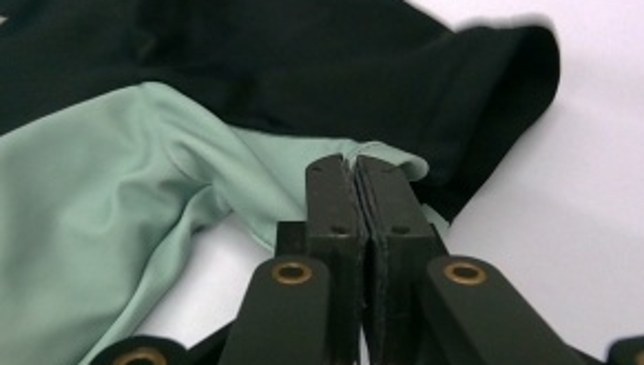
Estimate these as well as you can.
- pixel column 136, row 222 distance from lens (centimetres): 13.4
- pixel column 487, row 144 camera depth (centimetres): 13.5
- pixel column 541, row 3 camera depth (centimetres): 17.4
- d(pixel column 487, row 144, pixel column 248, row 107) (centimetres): 7.7
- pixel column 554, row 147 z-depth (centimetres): 14.7
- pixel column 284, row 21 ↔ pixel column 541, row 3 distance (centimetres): 9.4
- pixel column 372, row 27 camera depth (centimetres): 16.9
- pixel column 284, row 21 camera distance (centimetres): 17.4
